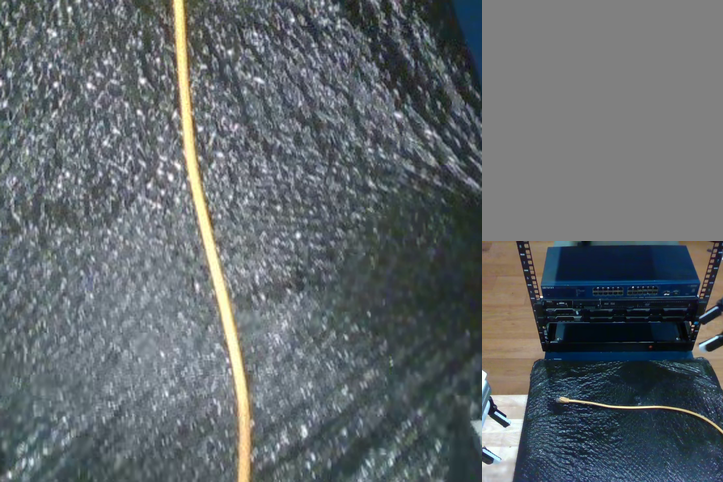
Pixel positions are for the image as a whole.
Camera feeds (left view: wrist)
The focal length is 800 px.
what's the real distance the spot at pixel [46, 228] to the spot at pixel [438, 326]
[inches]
8.8 in
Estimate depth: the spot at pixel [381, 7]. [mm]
494 mm
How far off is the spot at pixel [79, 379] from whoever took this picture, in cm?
42.7 cm
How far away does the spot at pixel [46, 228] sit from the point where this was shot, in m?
0.451 m
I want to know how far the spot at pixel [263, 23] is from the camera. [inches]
19.3 in
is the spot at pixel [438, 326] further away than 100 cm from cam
No
